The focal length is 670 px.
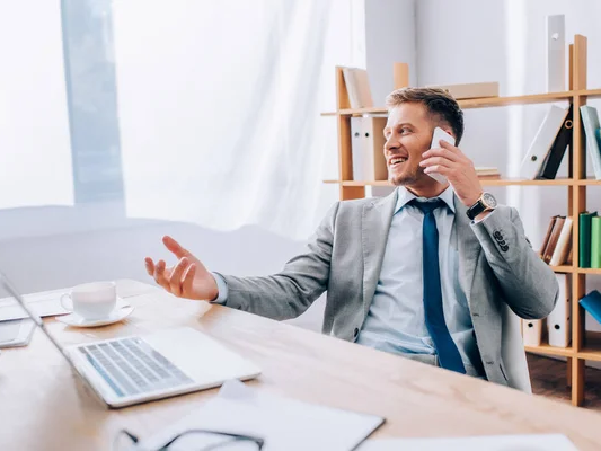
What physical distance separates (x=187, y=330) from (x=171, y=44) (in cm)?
183

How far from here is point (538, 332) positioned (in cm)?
282

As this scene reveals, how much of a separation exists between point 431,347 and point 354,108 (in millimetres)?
1742

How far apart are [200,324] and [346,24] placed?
2510 mm

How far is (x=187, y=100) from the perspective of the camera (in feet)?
9.35

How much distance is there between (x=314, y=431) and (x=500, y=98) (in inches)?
88.2

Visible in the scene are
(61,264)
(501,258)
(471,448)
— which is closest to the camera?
(471,448)

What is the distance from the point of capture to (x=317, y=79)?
333 centimetres

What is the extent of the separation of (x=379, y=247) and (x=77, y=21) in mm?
1567

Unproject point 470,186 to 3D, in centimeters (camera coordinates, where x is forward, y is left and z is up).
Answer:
(153, -39, 9)

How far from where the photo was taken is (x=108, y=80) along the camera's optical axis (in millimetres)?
2633

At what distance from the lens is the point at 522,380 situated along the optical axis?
4.70ft

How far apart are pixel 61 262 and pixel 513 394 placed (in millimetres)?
2065

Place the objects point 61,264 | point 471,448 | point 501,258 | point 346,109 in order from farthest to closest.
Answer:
point 346,109 → point 61,264 → point 501,258 → point 471,448

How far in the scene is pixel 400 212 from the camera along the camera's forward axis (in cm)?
177

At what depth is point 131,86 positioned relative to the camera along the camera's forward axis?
2688 mm

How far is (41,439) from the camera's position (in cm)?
82

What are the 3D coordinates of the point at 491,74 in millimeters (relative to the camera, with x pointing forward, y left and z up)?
(3358, -957, 756)

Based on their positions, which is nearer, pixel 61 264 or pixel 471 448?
pixel 471 448

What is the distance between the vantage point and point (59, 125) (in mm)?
2506

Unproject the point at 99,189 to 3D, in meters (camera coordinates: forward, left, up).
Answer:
(2.65, 0.80, 0.14)

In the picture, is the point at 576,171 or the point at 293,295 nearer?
the point at 293,295

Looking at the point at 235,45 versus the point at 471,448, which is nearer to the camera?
the point at 471,448
